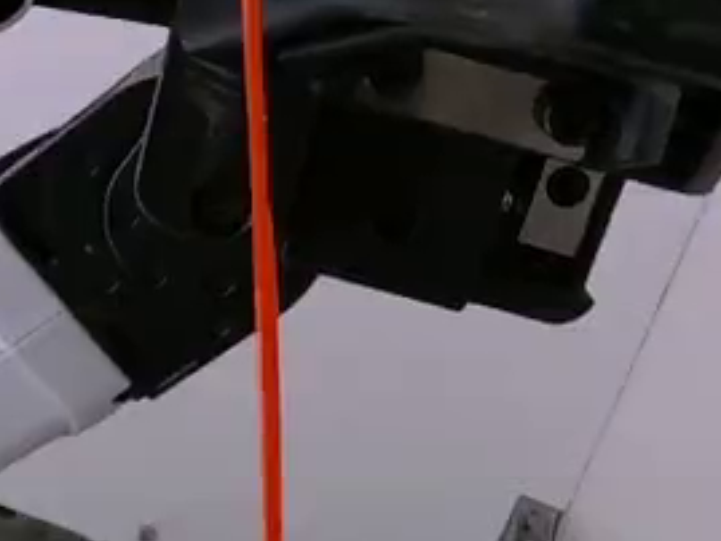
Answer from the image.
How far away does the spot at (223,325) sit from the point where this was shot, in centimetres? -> 21.9 cm
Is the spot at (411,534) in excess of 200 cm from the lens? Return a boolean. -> False
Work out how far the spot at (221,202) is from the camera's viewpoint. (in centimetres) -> 13.2 cm
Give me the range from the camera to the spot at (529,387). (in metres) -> 0.793 m
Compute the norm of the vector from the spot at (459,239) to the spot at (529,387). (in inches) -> 26.1 in
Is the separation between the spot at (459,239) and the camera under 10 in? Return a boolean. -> True
